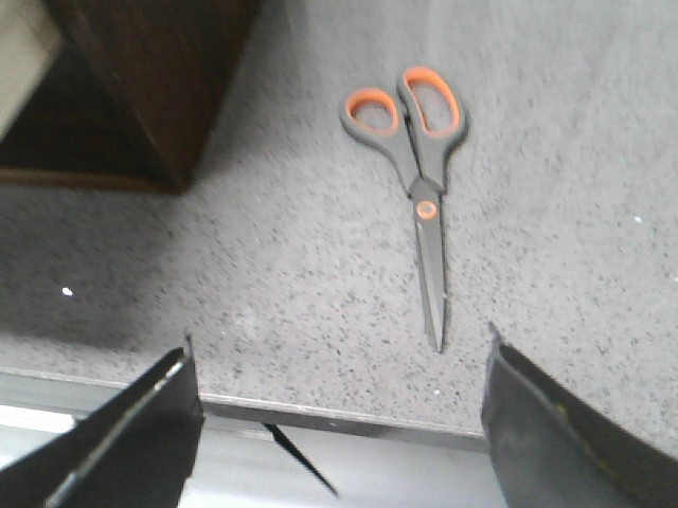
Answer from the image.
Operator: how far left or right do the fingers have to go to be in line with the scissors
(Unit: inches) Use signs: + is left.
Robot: -1.9
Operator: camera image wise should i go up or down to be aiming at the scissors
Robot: up
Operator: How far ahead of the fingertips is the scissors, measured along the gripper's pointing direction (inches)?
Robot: 8.5
